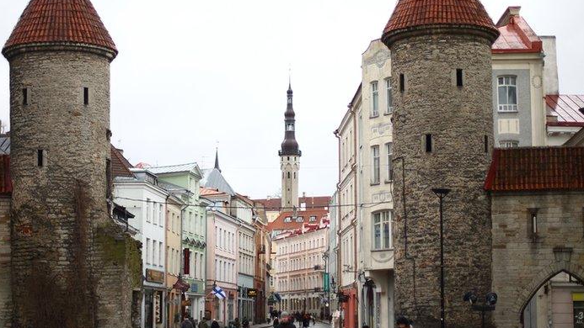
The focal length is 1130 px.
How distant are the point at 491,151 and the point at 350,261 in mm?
27809

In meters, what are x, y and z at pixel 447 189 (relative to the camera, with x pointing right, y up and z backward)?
(4.59, -0.76, -33.79)

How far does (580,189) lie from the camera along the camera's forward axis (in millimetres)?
35286

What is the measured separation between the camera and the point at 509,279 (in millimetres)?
35205

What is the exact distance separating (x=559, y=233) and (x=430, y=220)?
4.01m

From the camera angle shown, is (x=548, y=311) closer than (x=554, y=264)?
No

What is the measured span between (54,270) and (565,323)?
70.7ft

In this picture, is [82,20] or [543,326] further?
[543,326]

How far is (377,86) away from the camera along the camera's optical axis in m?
51.0

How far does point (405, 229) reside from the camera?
35.8 metres

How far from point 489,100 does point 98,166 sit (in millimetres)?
13147

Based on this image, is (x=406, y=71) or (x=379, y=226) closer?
(x=406, y=71)

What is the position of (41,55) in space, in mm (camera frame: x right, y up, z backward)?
(-8349, 3640, -37598)

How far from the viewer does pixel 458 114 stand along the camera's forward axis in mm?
35549

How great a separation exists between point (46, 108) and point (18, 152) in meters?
1.81

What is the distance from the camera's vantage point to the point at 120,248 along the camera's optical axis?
37.4 meters

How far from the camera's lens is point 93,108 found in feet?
125

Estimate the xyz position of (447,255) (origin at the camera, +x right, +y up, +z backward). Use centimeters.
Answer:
(477, -281, -3514)

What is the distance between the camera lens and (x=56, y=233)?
37.1 m

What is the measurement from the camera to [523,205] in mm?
35590

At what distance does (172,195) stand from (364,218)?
28210mm
